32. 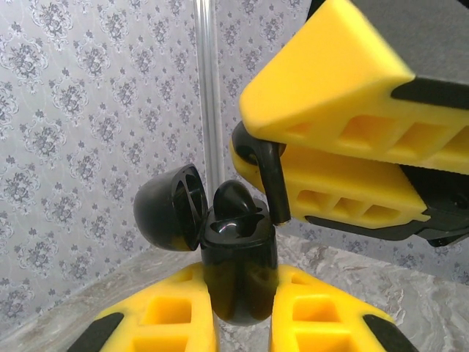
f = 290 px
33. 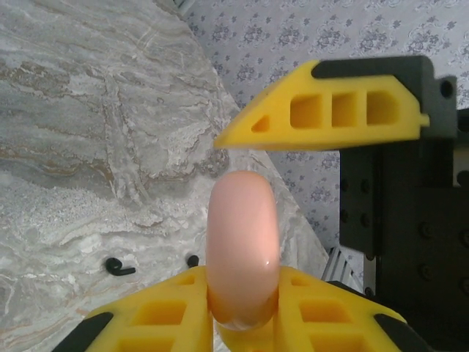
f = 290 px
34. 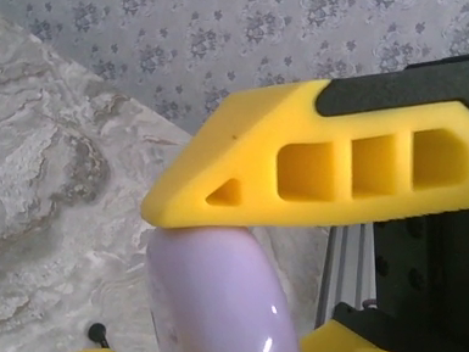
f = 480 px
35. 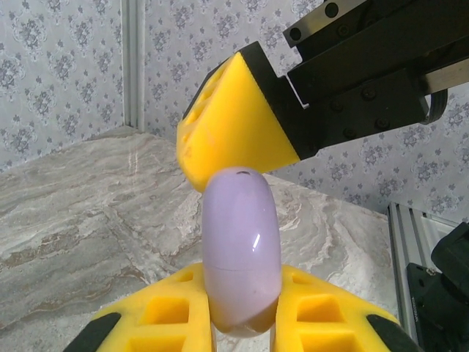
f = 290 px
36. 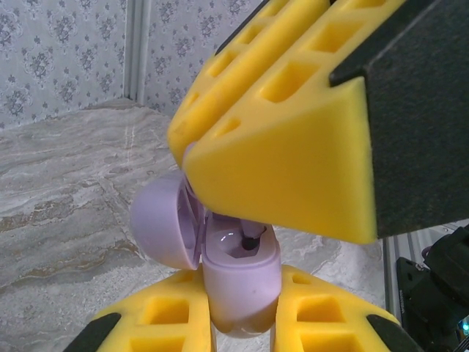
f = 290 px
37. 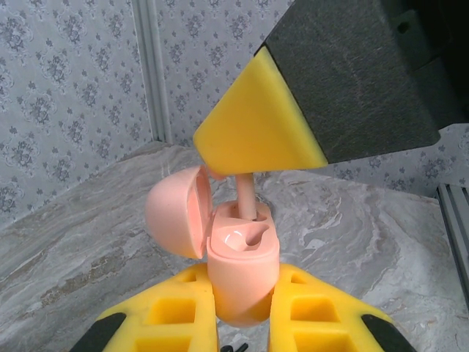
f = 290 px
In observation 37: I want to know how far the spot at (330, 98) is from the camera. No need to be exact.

Roughly 7 centimeters from the viewpoint.

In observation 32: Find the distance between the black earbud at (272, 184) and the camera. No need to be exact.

The camera is 8 centimeters from the black earbud at (272, 184).

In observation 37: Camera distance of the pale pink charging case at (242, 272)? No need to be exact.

Maybe 7 centimeters.

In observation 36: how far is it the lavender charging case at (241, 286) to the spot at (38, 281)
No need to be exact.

About 35 centimeters.

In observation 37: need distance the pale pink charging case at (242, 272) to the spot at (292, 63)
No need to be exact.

That's roughly 5 centimeters.

